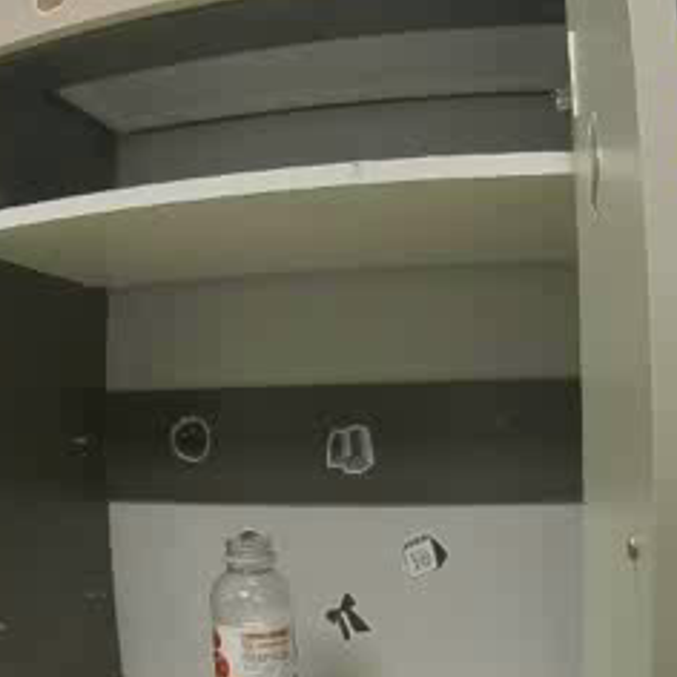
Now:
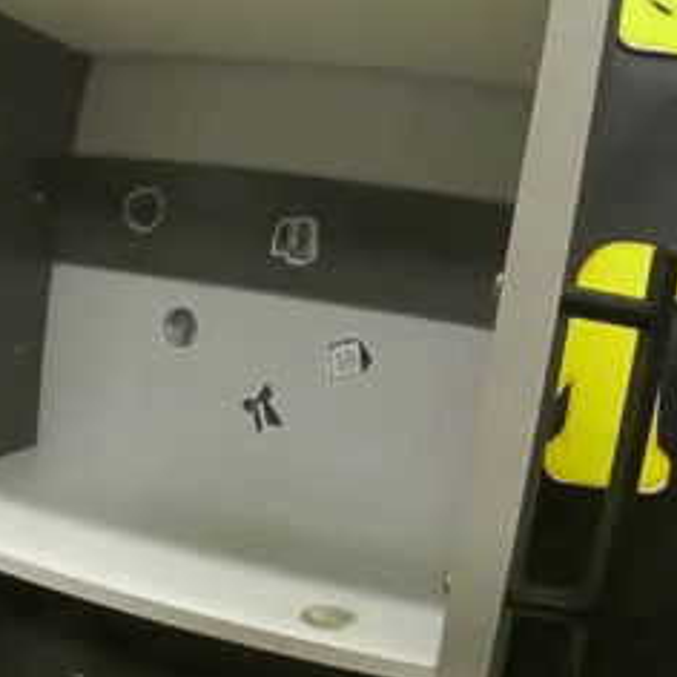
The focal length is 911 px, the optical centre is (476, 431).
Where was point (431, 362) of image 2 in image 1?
[507, 547]
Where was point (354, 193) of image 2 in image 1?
[399, 393]
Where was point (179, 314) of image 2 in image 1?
[245, 537]
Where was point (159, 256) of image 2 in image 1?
[214, 483]
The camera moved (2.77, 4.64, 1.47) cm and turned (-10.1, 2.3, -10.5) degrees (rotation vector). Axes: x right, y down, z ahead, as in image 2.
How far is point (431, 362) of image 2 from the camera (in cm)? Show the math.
Same point in image 1: (507, 547)
Lens distortion: too large to triangulate
Estimated depth: about 79.9 cm
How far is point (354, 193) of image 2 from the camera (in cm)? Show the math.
Same point in image 1: (399, 393)
Lens distortion: too large to triangulate
Estimated depth: about 77.7 cm
